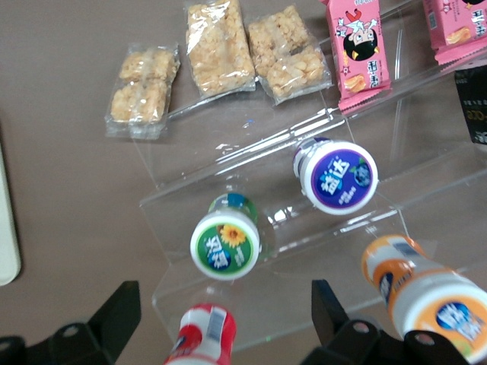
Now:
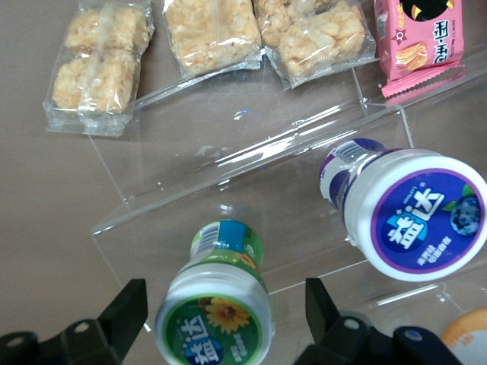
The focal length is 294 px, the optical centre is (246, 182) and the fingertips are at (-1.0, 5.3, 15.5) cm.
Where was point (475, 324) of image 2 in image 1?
[380, 243]
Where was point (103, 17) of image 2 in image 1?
[146, 58]
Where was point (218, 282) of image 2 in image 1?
[227, 216]
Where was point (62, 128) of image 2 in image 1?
[116, 134]
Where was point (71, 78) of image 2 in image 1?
[124, 99]
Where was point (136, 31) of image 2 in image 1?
[168, 66]
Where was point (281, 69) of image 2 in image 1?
[269, 92]
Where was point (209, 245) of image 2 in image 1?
[221, 204]
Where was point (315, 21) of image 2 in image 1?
[290, 60]
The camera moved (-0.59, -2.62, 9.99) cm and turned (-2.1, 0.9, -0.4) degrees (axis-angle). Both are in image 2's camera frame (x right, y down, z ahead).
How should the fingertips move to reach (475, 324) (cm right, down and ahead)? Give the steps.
Match in image 1: (380, 243)
Lens distortion: small
With the camera's turn undone = (380, 243) rotated by (2.1, -0.9, 0.4) degrees = (373, 232)
Disparity in x = 373 - 475 = -102 px
Pixels from centre = 373 - 246 = 127 px
Depth = (focal length · move right - pixels from centre · move ahead) / disparity = (294 · (-0.59) - 127 · 9.99) / (-102) = (-173.46 - 1268.73) / (-102) = -1442.19 / (-102) = 14.1 cm
Right of the camera = (x - centre x) · depth / focal length = (475 - 246) · 14.1 / 294 = 11.0 cm
Down from the camera = (y - centre y) · depth / focal length = (324 - 182) · 14.1 / 294 = 6.8 cm
From the fingertips = (right, down, depth) - fingertips = (11.0, 6.8, 14.1) - (-1.0, 5.3, 15.5) = (12.0, 1.5, -1.4) cm
Between the fingers? no
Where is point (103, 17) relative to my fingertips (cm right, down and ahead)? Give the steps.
Match in image 1: (146, 58)
Lens distortion: small
With the camera's turn undone = (146, 58) rotated by (2.1, -0.9, 0.4) degrees = (140, 44)
Disparity in x = 140 - 103 = 37 px
Pixels from centre = 140 - 246 = -106 px
Depth = (focal length · move right - pixels from centre · move ahead) / disparity = (294 · (-0.59) - (-106) · 9.99) / 37 = (-173.46 - (-1058.94)) / 37 = 885.48 / 37 = 23.9 cm
Right of the camera ≈ -11.9 cm
Down from the camera ≈ -13.6 cm
From the fingertips = (right, down, depth) - fingertips = (-11.9, -13.6, 23.9) - (-1.0, 5.3, 15.5) = (-10.9, -18.9, 8.4) cm
Between the fingers? no
